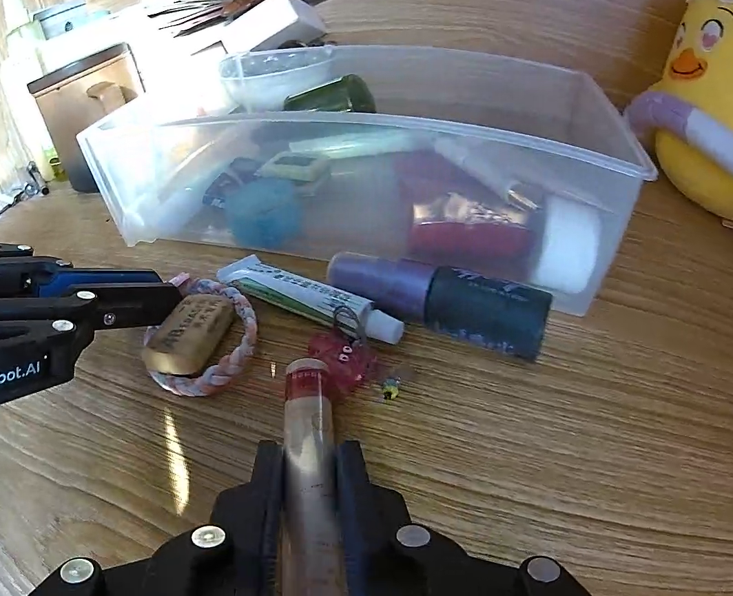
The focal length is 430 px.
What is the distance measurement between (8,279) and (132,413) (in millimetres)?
78

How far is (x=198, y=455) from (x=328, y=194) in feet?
0.365

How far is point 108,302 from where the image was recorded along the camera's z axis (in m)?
0.138

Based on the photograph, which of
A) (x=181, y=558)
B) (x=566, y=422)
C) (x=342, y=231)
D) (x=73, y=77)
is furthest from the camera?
(x=73, y=77)

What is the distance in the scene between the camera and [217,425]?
137 millimetres

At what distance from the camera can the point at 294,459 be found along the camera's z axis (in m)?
0.107

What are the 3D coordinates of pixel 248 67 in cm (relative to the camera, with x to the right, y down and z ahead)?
(-8.5, -18.4, 29.1)

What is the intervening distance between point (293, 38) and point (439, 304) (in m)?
0.306

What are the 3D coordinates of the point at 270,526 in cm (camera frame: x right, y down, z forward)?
(-1.8, 4.5, 7.4)

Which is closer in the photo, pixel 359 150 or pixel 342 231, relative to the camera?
pixel 359 150

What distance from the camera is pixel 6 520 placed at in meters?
0.102

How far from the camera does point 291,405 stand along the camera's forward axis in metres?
0.126

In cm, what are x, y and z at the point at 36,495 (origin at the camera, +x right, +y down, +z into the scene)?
(-12.3, 7.2, 11.2)

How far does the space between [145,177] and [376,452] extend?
0.170 meters

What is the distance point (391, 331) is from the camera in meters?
0.153

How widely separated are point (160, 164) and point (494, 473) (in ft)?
0.629

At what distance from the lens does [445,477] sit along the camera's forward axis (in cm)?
12.2

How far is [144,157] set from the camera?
17.9 cm

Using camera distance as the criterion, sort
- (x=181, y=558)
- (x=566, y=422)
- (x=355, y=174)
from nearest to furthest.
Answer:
1. (x=181, y=558)
2. (x=566, y=422)
3. (x=355, y=174)

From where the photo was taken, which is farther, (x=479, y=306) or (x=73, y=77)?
(x=73, y=77)

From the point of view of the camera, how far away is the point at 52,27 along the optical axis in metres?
0.301

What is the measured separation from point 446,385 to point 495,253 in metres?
0.056

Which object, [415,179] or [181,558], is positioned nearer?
[181,558]
